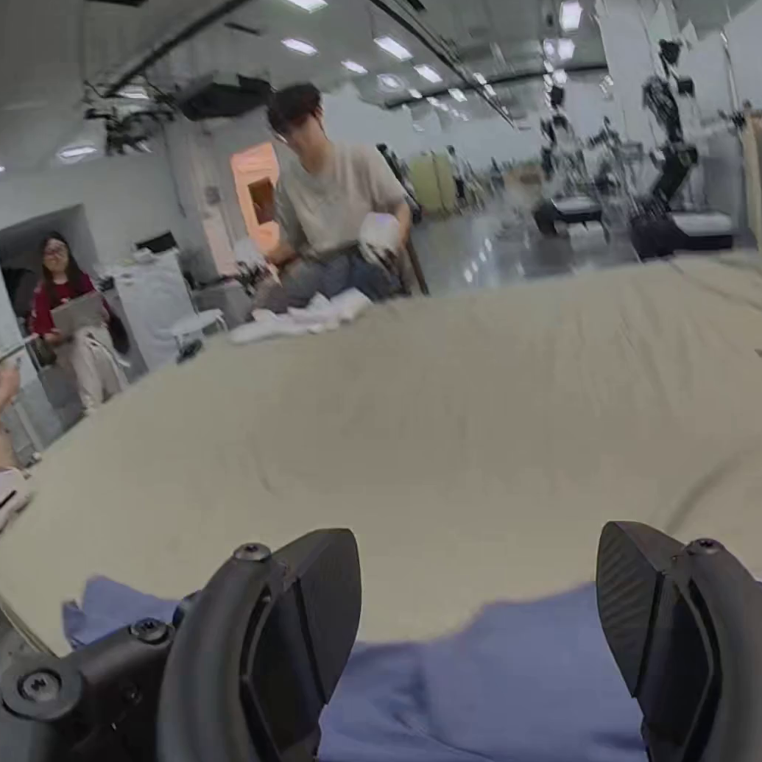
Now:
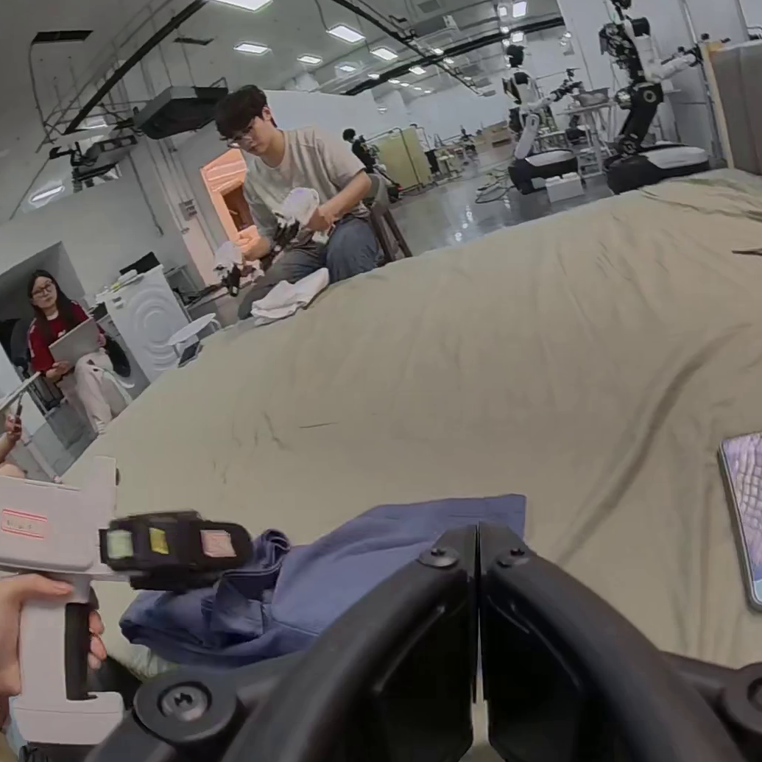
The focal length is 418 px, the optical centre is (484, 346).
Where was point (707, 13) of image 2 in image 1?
[752, 81]
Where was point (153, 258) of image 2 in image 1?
[170, 238]
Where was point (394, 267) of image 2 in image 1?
[411, 304]
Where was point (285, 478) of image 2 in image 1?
[270, 527]
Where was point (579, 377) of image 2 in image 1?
[588, 475]
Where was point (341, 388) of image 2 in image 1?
[339, 435]
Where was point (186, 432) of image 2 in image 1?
[173, 443]
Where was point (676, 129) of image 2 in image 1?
[705, 194]
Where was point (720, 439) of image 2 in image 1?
hidden
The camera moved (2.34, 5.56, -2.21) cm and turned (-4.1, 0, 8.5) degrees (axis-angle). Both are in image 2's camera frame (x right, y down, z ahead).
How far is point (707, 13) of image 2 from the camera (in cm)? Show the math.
Same point in image 1: (752, 81)
Lens distortion: too large to triangulate
Estimated depth ≈ 206.5 cm
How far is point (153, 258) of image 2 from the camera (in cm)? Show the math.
Same point in image 1: (170, 238)
Lens distortion: too large to triangulate
Estimated depth ≈ 593.5 cm
